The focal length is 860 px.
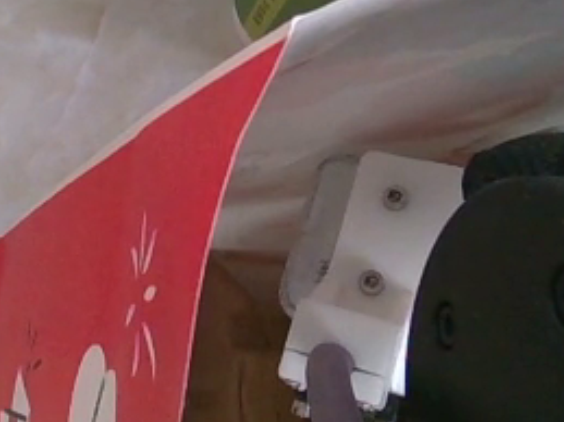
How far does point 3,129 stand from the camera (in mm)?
359

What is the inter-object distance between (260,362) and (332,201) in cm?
13.0

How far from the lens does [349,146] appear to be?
19.5 centimetres

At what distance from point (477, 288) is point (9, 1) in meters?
0.324

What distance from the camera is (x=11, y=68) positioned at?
1.203 ft

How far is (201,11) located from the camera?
40.3cm

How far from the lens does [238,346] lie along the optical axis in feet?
1.015

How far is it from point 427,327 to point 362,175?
0.260ft

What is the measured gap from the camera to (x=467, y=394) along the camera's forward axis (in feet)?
0.350

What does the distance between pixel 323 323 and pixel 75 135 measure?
0.217m

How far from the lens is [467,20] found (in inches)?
5.75

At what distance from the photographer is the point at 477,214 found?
10.3 centimetres

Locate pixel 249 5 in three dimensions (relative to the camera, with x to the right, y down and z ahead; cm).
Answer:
(-1.5, -9.0, 37.4)

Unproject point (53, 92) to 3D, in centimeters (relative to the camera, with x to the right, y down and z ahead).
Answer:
(-10.2, -5.3, 37.0)

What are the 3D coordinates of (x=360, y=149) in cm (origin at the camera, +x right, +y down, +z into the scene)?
(1.7, -1.4, 19.6)

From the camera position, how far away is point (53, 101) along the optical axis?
36.9 centimetres
